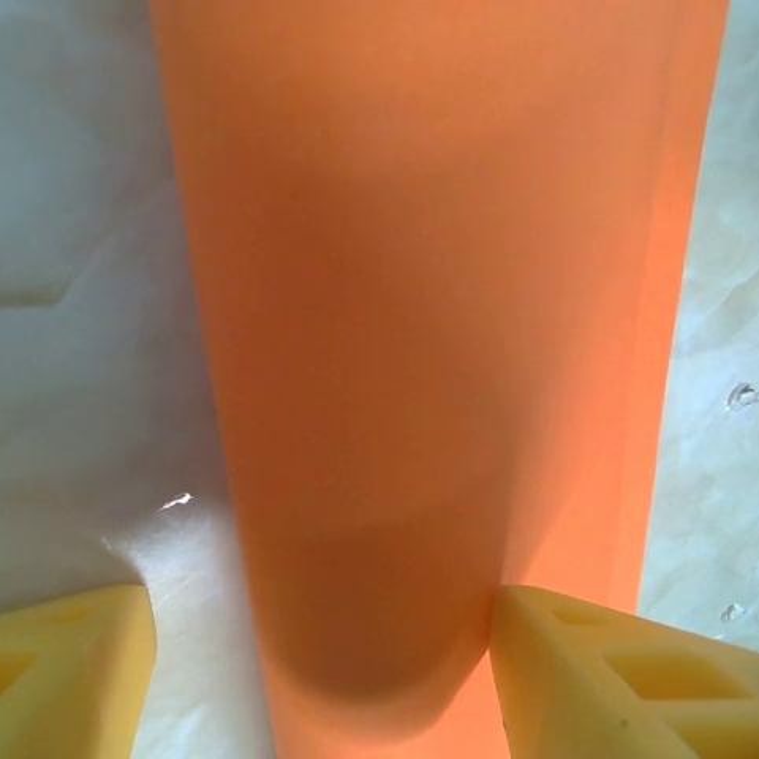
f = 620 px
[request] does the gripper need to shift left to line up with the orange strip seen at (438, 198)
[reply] No
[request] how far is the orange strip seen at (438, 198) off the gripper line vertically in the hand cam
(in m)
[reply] up by 0.058
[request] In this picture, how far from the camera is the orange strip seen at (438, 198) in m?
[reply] 0.084
